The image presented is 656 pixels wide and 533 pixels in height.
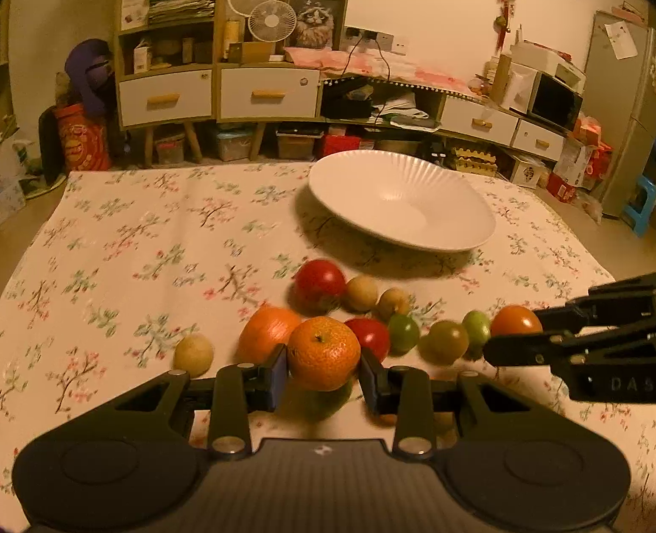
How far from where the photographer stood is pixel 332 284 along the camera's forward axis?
0.748 feet

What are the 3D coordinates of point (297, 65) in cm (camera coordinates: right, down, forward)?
(-10.6, -73.1, 98.0)

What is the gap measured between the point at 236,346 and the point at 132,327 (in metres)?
0.085

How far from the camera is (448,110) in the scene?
3.928 ft

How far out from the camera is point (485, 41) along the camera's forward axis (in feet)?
3.955

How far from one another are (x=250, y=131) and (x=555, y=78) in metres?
1.529

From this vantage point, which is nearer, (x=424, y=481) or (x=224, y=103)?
(x=424, y=481)

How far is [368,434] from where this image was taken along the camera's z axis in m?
0.172

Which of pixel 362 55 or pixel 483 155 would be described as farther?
pixel 483 155

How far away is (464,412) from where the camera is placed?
0.073m

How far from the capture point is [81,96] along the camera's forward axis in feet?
2.661

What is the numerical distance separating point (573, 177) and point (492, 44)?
0.898m

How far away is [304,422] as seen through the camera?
0.572ft

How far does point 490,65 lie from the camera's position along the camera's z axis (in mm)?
1276

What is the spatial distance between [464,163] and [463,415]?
5.165ft

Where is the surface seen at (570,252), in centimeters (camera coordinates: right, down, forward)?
(36.2, -2.6, 36.8)

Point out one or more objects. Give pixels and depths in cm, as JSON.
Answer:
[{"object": "dimpled mandarin", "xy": [324, 353], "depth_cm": 13.5}, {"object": "table", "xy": [141, 245], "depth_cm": 26.7}, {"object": "lone tan fruit", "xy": [193, 355], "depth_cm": 17.7}]

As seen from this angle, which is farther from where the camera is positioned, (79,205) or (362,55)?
(362,55)
